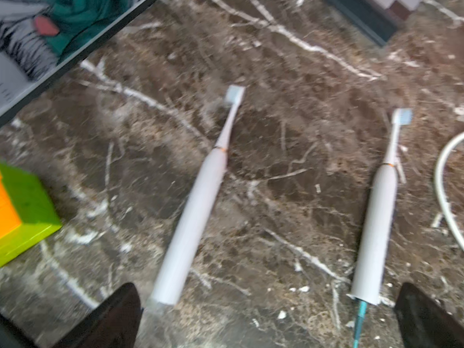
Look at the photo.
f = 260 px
If I wanted my jaws lined up with the white electric toothbrush at column 376, row 229, how far would I slide sideways (cm)?
About 11.2 centimeters to the right, I think.

What depth does the camera see the white electric toothbrush at column 376, row 229 at (cm)?
The depth is 26.5 centimeters.

